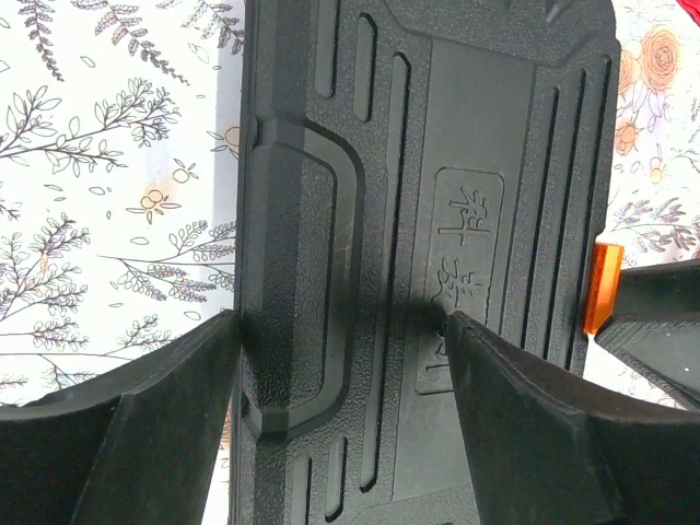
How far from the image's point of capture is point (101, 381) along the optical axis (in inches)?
3.38

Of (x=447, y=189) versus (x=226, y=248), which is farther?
(x=226, y=248)

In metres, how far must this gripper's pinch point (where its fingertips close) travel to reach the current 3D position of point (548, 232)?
0.084

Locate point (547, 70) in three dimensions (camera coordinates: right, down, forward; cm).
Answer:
(6.8, -7.0, 14.8)

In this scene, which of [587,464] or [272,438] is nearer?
[587,464]

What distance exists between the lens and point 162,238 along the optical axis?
0.170 m

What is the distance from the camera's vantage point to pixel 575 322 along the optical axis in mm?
173

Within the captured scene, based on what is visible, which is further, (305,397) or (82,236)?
(82,236)

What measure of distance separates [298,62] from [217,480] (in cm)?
17.8

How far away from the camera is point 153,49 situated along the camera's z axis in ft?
0.523

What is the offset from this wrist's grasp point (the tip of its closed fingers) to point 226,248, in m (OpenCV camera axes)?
(-0.050, -0.027, 0.031)

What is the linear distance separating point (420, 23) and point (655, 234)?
9.58 inches

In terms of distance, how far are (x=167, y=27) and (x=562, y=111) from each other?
151mm

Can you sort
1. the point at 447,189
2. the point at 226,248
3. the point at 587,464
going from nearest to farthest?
the point at 587,464, the point at 447,189, the point at 226,248

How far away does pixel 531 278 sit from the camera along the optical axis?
0.160m

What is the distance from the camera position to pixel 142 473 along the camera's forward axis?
0.260 feet

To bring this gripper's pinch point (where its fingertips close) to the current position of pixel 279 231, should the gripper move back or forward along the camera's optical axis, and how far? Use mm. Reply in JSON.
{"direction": "back", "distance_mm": 28}

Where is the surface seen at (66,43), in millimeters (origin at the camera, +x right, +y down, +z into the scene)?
(-102, -80, 149)

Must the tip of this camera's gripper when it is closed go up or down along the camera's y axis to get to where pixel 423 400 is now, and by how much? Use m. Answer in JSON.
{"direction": "down", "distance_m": 0.028}

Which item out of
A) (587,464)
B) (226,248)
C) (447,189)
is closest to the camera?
(587,464)

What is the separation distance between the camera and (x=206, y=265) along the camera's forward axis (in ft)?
0.584

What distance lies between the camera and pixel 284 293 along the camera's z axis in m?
0.124

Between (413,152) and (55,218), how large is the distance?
133 mm

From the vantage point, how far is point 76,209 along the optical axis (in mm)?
158

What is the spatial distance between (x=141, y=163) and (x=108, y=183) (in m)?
0.014

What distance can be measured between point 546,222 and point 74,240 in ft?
0.582

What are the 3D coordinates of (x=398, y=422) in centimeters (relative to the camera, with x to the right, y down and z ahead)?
(1.6, 5.3, 14.4)
